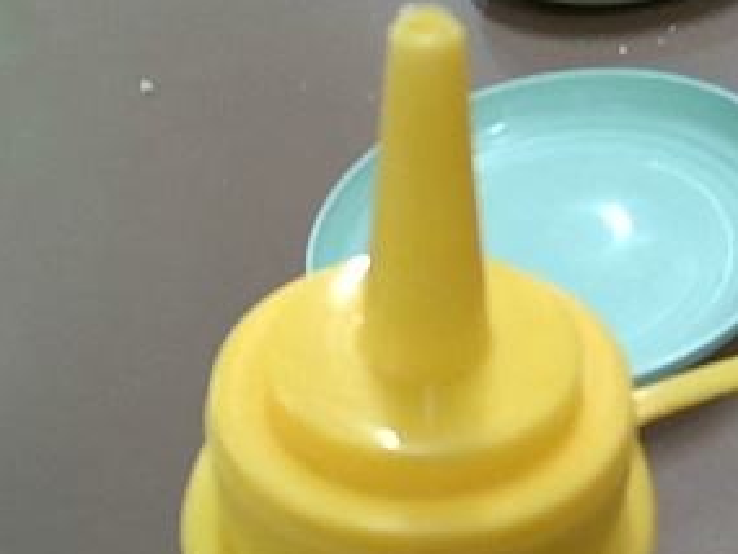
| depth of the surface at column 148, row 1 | 73 cm |
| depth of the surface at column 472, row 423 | 8 cm |
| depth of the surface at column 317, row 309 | 9 cm |
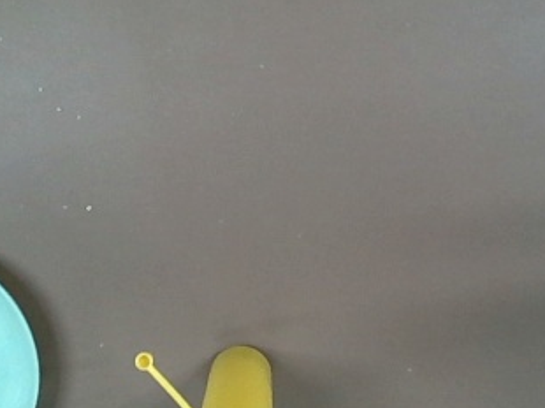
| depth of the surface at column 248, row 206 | 52 cm |
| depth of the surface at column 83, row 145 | 52 cm |
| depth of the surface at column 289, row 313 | 53 cm |
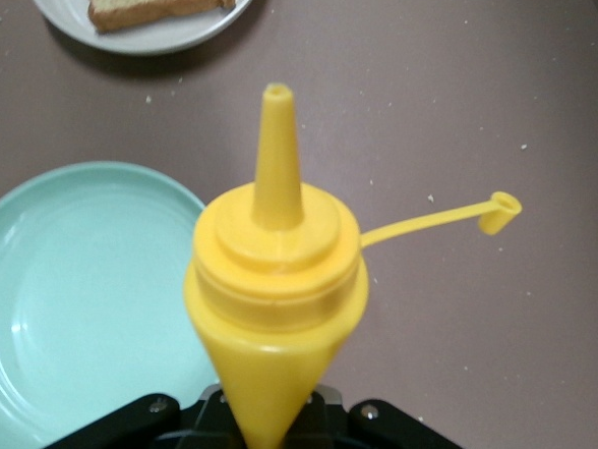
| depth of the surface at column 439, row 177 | 30 cm |
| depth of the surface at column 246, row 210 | 10 cm |
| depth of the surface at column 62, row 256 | 29 cm |
